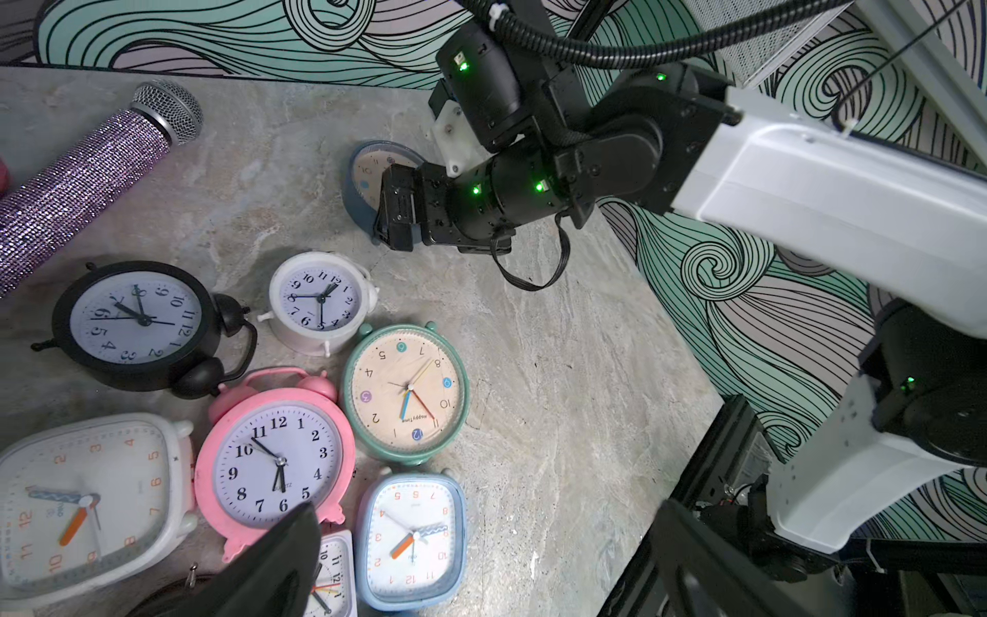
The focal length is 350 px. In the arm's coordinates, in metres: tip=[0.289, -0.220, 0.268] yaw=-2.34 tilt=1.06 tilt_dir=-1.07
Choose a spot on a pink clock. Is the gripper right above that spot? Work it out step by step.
Pink clock: pixel (279, 451)
Spot straight below the gripper: (349, 521)
Error right in the picture: about -0.064 m
Error up in the picture: about 0.045 m
Picture right, in the arm's axes = (cos(yaw), sin(yaw)) = (cos(-2.34), sin(-2.34)) = (-0.696, -0.718)
Picture up, in the arm's axes = (-sin(yaw), cos(yaw)) = (0.718, -0.696)
Move = error right * picture right + error up * picture up = -0.064 * (-0.696, -0.718) + 0.045 * (0.718, -0.696) = (0.077, 0.015) m
Target = tip + move = (0.289, -0.220) + (0.077, 0.015) = (0.366, -0.205) m
Length of the move = sqrt(0.077^2 + 0.015^2) = 0.078 m
Lined up (within 0.02 m)? 0.078 >= 0.02, so no
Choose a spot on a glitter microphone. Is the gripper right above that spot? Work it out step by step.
Glitter microphone: pixel (104, 168)
Spot straight below the gripper: (349, 521)
Error right in the picture: about -0.243 m
Error up in the picture: about 0.239 m
Picture right, in the arm's axes = (cos(yaw), sin(yaw)) = (cos(-2.34), sin(-2.34)) = (-0.696, -0.718)
Picture up, in the arm's axes = (-sin(yaw), cos(yaw)) = (0.718, -0.696)
Move = error right * picture right + error up * picture up = -0.243 * (-0.696, -0.718) + 0.239 * (0.718, -0.696) = (0.341, 0.008) m
Target = tip + move = (0.289, -0.220) + (0.341, 0.008) = (0.630, -0.212) m
Length of the move = sqrt(0.341^2 + 0.008^2) = 0.341 m
Lined up (within 0.02 m)? 0.341 >= 0.02, so no
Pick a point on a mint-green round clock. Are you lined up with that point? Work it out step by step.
Mint-green round clock: pixel (406, 384)
Spot straight below the gripper: (349, 521)
Error right in the picture: about 0.030 m
Error up in the picture: about 0.110 m
Picture right, in the arm's axes = (cos(yaw), sin(yaw)) = (cos(-2.34), sin(-2.34)) = (-0.696, -0.718)
Picture up, in the arm's axes = (-sin(yaw), cos(yaw)) = (0.718, -0.696)
Move = error right * picture right + error up * picture up = 0.030 * (-0.696, -0.718) + 0.110 * (0.718, -0.696) = (0.058, -0.098) m
Target = tip + move = (0.289, -0.220) + (0.058, -0.098) = (0.347, -0.318) m
Length of the move = sqrt(0.058^2 + (-0.098)^2) = 0.114 m
Lined up (within 0.02 m)? 0.114 >= 0.02, so no
